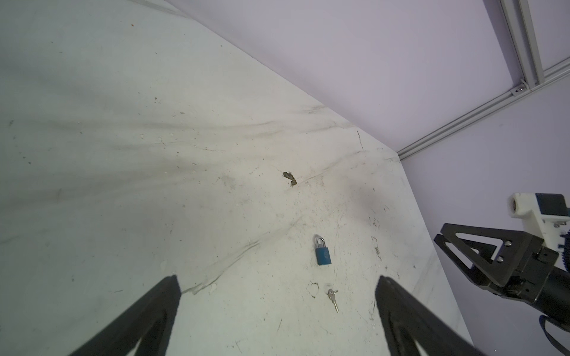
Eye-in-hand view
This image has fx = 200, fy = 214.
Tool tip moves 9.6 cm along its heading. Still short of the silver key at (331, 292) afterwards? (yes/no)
Yes.

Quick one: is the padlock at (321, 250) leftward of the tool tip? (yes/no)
No.

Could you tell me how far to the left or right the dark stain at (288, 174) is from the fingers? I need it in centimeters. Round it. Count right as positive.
2

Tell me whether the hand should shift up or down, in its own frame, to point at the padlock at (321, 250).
down

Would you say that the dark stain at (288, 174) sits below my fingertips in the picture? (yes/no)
No.

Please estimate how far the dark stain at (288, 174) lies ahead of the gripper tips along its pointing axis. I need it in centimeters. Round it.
27

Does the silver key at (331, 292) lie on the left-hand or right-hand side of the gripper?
right

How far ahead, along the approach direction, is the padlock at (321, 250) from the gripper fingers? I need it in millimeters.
176

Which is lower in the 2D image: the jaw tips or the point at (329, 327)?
The point at (329, 327).

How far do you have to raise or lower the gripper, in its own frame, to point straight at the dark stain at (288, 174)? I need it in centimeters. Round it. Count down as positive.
8

